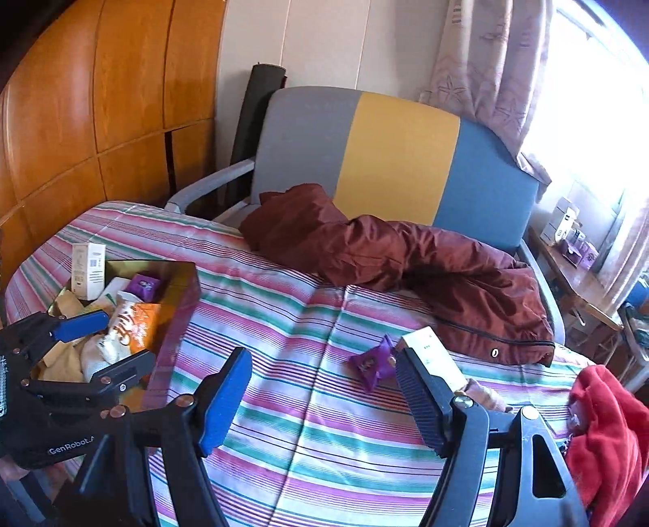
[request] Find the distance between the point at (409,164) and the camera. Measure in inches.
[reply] 29.8
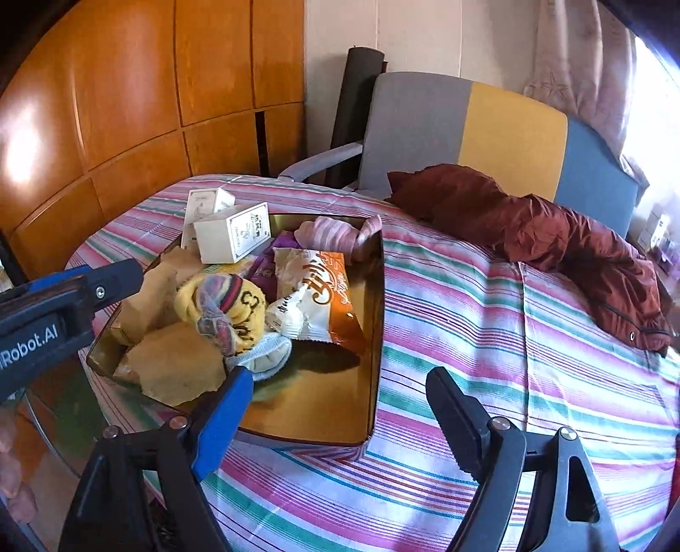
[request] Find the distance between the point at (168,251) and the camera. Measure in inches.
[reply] 11.5
